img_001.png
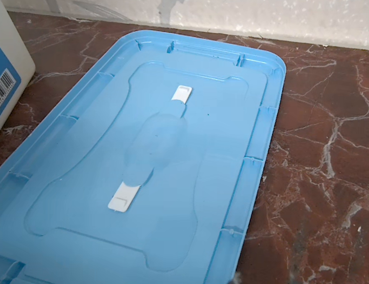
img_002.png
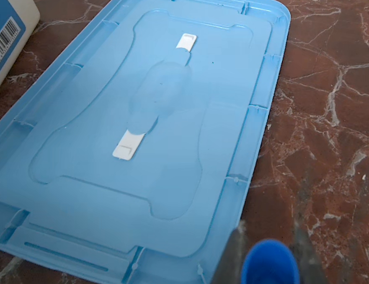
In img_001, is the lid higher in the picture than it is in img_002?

No.

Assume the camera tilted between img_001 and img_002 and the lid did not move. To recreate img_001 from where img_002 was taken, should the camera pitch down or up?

Up.

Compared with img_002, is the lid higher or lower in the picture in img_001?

Lower.

